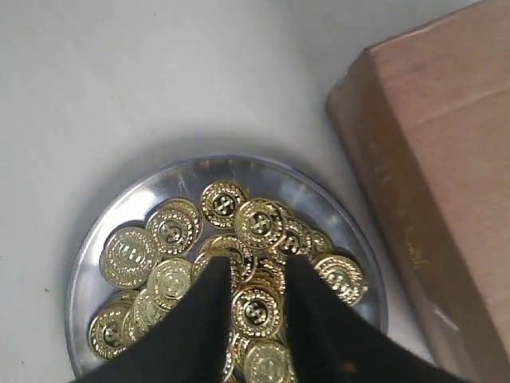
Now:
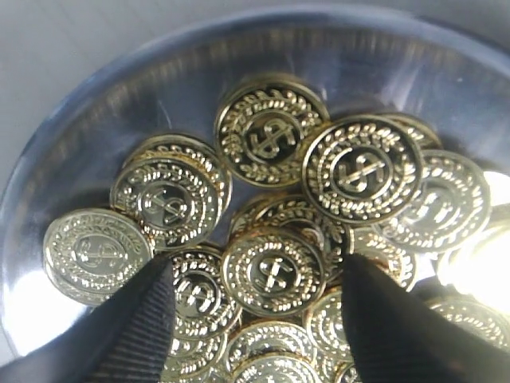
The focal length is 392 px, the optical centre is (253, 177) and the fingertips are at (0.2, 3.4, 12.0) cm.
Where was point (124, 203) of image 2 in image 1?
[151, 228]
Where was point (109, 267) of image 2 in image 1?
[135, 262]
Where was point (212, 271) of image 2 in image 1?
[186, 273]
